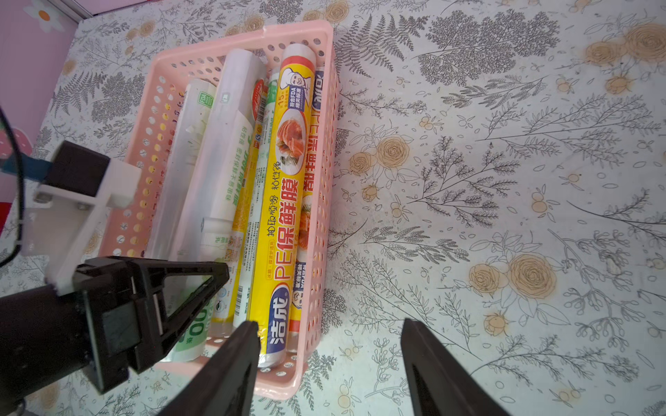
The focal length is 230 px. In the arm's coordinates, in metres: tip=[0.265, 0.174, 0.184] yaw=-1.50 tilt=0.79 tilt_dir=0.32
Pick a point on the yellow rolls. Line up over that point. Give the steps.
Yellow rolls: pixel (284, 201)
Going straight down, the gripper lands at: (368, 302)
Offset right in the image ≈ -0.073 m
Offset up in the image ≈ 0.092 m
Image right, in the arm's axes = (cos(yaw), sin(yaw)) = (cos(-1.50), sin(-1.50)) = (0.071, -0.997)
Image up, in the arm's axes = (-sin(yaw), cos(yaw)) = (0.997, 0.071)
Move = offset right × image right + offset up × image up = -0.073 × (0.071, -0.997) + 0.092 × (0.997, 0.071) = (0.087, 0.079) m
Target = tip + move = (0.265, 0.174) + (0.087, 0.079) = (0.352, 0.253) m
Distance to move = √(0.087² + 0.079²) = 0.118 m
Already lined up (within 0.02 m)? 0.118 ≥ 0.02, so no
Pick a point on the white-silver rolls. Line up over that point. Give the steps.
White-silver rolls: pixel (223, 144)
Going straight down, the gripper lands at: (368, 302)
Offset right in the image ≈ -0.141 m
Offset up in the image ≈ 0.151 m
Image right, in the arm's axes = (cos(yaw), sin(yaw)) = (cos(-1.50), sin(-1.50)) = (0.071, -0.997)
Image up, in the arm's axes = (-sin(yaw), cos(yaw)) = (0.997, 0.071)
Move = offset right × image right + offset up × image up = -0.141 × (0.071, -0.997) + 0.151 × (0.997, 0.071) = (0.141, 0.151) m
Target = tip + move = (0.265, 0.174) + (0.141, 0.151) = (0.406, 0.325) m
Distance to move = √(0.141² + 0.151²) = 0.207 m
Already lined up (within 0.02 m)? 0.207 ≥ 0.02, so no
